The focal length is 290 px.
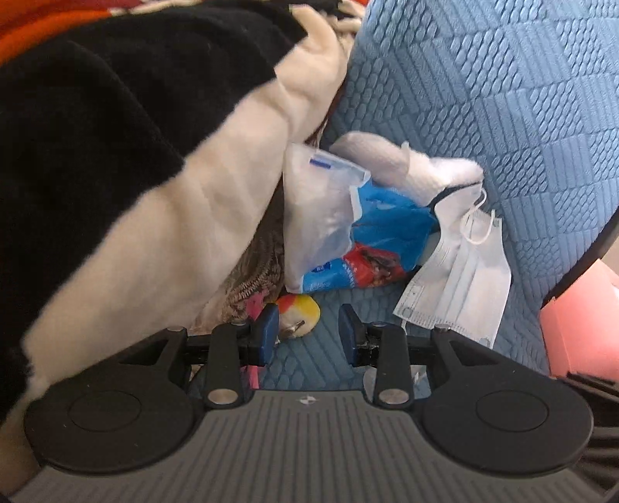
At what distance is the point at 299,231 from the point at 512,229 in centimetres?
26.4

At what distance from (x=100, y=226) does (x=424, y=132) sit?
26.2cm

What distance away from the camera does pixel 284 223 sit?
0.172 m

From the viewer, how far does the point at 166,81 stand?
80 mm

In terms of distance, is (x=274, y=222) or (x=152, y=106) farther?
(x=274, y=222)

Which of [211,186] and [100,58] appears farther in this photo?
[211,186]

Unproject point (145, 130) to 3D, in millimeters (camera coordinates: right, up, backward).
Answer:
(-50, 35, -73)

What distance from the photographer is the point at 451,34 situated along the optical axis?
175 millimetres

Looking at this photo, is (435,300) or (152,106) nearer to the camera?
(152,106)

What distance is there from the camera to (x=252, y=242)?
7.79 inches

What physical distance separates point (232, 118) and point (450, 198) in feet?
0.700

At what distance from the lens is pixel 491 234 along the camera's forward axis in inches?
10.46

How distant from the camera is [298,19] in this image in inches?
7.49

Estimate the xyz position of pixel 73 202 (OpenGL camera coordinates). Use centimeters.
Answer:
(-5.9, 1.0, -5.4)

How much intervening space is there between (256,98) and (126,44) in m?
0.070

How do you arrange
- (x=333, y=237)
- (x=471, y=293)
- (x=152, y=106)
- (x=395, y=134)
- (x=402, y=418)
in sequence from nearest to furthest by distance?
(x=402, y=418) < (x=152, y=106) < (x=333, y=237) < (x=471, y=293) < (x=395, y=134)

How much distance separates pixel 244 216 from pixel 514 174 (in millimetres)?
269

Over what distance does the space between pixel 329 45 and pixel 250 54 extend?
0.102 metres

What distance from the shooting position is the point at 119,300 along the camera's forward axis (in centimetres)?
6.6

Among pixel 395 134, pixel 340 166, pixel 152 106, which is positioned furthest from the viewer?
pixel 395 134

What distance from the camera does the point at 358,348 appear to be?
0.326 ft

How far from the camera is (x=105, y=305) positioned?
0.061 meters

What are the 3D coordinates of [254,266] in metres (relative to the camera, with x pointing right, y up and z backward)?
(-0.040, -0.016, -0.206)
